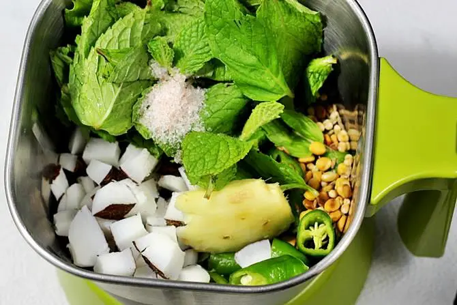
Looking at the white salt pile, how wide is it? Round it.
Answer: 0.02 metres
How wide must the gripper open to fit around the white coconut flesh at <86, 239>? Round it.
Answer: 0.01 metres
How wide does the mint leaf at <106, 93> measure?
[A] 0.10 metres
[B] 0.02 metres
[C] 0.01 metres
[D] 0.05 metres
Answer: B
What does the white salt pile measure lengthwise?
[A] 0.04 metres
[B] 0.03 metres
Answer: B
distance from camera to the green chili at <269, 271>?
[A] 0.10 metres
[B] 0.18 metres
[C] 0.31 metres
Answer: C
